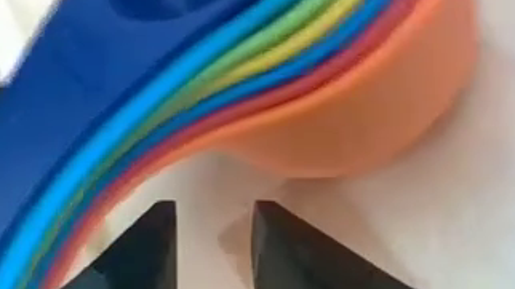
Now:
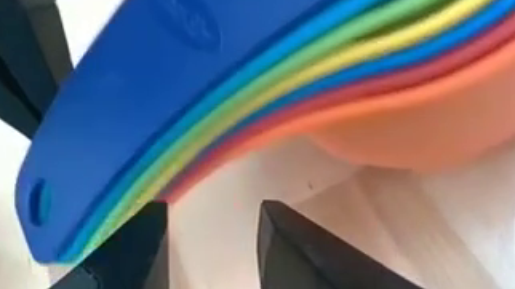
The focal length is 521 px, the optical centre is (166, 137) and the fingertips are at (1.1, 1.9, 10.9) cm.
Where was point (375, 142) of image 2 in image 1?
[292, 153]
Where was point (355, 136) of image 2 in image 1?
[263, 149]
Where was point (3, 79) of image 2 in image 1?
out of view
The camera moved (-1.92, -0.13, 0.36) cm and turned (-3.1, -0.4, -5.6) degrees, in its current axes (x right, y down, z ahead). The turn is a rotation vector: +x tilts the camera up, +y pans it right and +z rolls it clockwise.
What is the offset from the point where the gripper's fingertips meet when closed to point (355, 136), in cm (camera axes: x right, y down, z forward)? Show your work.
Same point in image 1: (263, 149)
Lens distortion: small
Without the rotation = (263, 149) rotated by (3.1, 0.4, 5.6) degrees = (266, 130)
Parallax in x = 266 - 355 = -89 px
Pixels from centre = 266 - 166 = 100 px
Depth = (focal length * move right - pixels from centre * move ahead) / parallax = (521 * (-1.92) - 100 * 0.36) / (-89) = (-1000.32 - 36) / (-89) = -1036.32 / (-89) = 11.6 cm
Right of the camera = (x - centre x) * depth / focal length = (355 - 166) * 11.6 / 521 = 4.2 cm
Down from the camera = (y - centre y) * depth / focal length = (136 - 137) * 11.6 / 521 = 0.0 cm
From the fingertips = (right, down, depth) - fingertips = (4.2, 0.0, 11.6) - (1.1, 1.9, 10.9) = (3.1, -1.9, 0.7) cm
If I closed now, would that point be between the fingertips? maybe
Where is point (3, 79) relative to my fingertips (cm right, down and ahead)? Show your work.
Same point in image 1: out of view, so can't triangulate
Depth by eye ≈ 13.4 cm
Right of the camera = (x - centre x) * depth / focal length = (3 - 166) * 13.4 / 521 = -4.2 cm
Down from the camera = (y - centre y) * depth / focal length = (79 - 137) * 13.4 / 521 = -1.5 cm
From the fingertips = (right, down, depth) - fingertips = (-4.2, -1.5, 13.4) - (1.1, 1.9, 10.9) = (-5.3, -3.4, 2.5) cm
If I closed now, would that point be between the fingertips? no
